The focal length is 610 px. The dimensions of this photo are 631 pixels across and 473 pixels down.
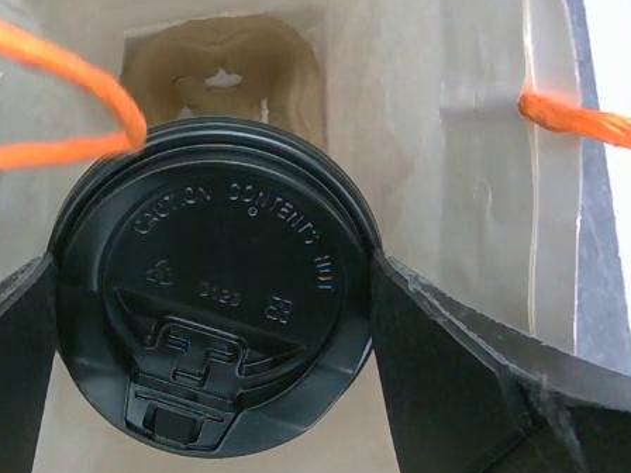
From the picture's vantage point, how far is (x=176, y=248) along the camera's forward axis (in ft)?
0.462

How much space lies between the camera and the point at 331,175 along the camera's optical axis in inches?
5.61

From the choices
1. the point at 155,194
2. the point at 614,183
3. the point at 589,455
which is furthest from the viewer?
the point at 614,183

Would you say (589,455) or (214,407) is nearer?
(589,455)

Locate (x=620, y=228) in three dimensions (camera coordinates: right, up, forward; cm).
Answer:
(32.4, 1.0, 71.2)

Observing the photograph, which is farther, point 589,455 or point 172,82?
point 172,82

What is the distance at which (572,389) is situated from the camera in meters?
0.076

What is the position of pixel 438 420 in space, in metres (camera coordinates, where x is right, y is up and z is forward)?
(0.020, -0.030, 0.108)

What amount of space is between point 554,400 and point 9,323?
85 mm

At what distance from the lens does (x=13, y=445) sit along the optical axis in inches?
4.18

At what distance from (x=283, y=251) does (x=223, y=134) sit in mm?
31

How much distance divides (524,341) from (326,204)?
55mm

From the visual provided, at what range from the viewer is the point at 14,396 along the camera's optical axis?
106 millimetres

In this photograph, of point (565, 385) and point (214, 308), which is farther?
point (214, 308)

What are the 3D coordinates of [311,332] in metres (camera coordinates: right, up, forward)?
(-0.001, -0.023, 0.150)

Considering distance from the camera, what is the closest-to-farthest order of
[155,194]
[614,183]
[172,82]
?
[155,194] < [172,82] < [614,183]

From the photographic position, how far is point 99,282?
13.9 centimetres

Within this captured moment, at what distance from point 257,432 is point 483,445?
77 millimetres

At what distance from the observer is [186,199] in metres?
0.138

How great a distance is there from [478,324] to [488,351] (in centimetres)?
1.3

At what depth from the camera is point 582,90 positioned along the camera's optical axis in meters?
0.661

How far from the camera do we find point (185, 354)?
147 mm

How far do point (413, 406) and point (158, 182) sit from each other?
71 mm
